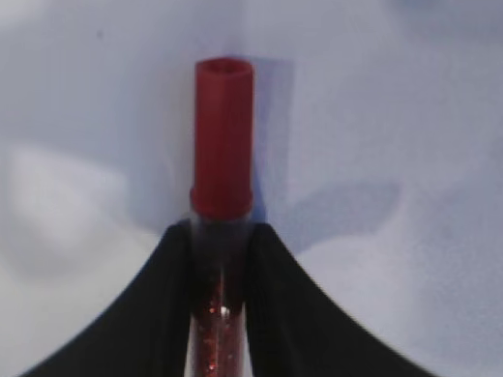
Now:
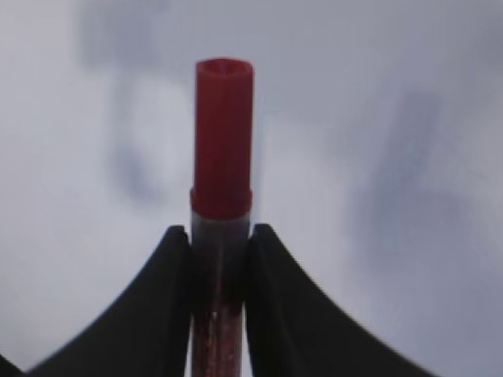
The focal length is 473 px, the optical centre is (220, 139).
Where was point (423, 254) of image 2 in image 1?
out of view
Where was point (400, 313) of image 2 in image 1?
out of view
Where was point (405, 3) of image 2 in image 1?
out of view
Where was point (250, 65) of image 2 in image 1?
moved
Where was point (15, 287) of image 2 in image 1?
out of view
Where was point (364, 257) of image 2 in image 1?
out of view
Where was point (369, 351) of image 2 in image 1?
on the gripper
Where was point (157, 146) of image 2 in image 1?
hidden
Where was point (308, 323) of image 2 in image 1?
on the gripper
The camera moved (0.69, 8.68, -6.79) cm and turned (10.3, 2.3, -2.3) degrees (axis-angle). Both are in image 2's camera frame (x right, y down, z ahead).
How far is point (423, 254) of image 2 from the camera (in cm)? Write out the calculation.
In image 1: out of view, so can't triangulate
Depth by eye ≈ 21.0 cm
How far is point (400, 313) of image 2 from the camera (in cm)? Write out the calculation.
In image 1: out of view, so can't triangulate
Depth by eye ≈ 21.8 cm
